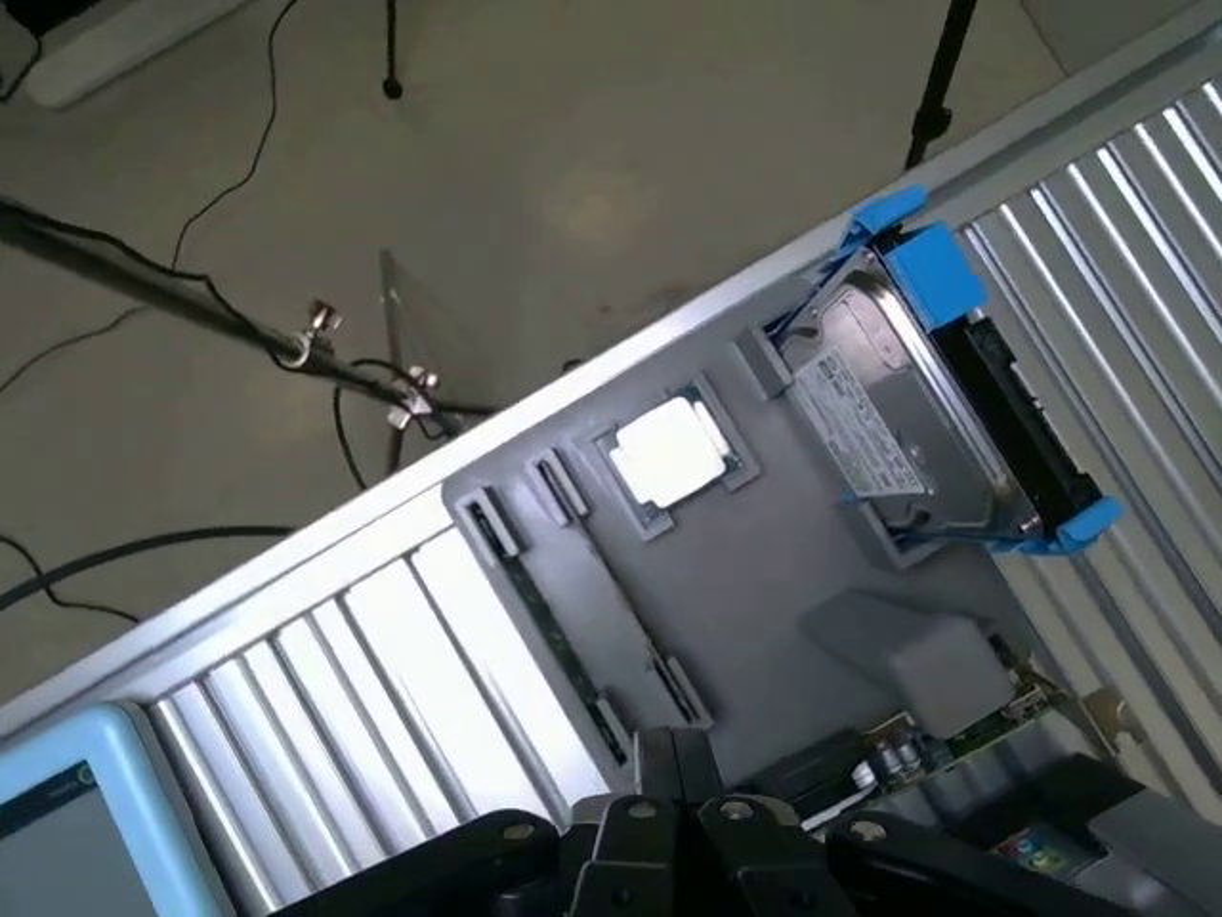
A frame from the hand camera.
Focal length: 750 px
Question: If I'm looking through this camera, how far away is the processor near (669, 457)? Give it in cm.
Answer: The depth is 34.5cm.

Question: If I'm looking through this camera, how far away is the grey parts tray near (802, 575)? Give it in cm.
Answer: The depth is 35.3cm.

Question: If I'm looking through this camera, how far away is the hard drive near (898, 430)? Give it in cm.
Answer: The depth is 25.4cm.

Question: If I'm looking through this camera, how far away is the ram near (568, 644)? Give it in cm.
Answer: The depth is 35.1cm.

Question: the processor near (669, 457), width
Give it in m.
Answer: 0.045m wide.

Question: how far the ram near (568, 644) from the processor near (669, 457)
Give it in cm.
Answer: About 9.9cm apart.

